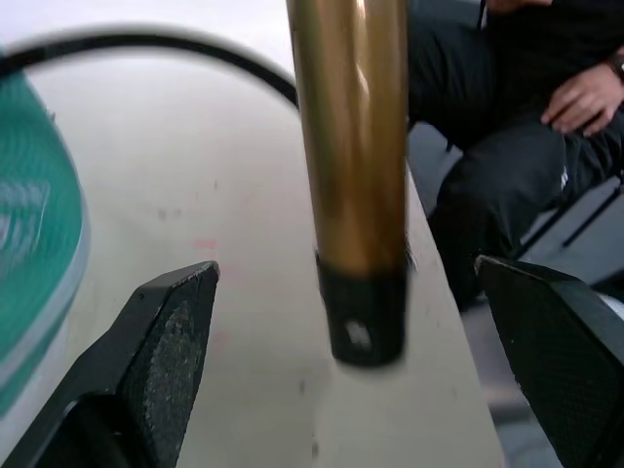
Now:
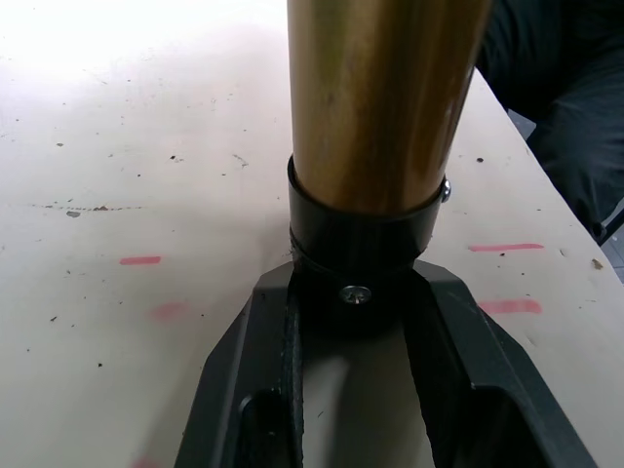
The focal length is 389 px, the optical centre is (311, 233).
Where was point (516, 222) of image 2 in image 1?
hidden
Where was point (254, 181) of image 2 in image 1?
[258, 216]
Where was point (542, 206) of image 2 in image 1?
[418, 242]
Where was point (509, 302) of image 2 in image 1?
hidden
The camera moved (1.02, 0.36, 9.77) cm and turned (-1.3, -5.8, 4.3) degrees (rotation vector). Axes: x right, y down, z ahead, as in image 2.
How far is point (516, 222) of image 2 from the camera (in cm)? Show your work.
Same point in image 1: hidden, so can't triangulate
Depth ≈ 12.3 cm
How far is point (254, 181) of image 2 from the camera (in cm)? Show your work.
Same point in image 1: (258, 216)
Lens distortion: small
Corrected for the turn = (258, 216) rotated by (1.3, 5.8, -4.3) degrees = (296, 210)
Shift in x = 296 − 254 = 42 px
Pixels from centre = 296 − 311 = -15 px
Depth = (focal length × move right − pixels from centre × move ahead) ÷ shift = (389 × 1.02 − (-15) × 9.77) ÷ 42 = (396.78 − (-146.55)) ÷ 42 = 543.33 ÷ 42 = 12.9 cm
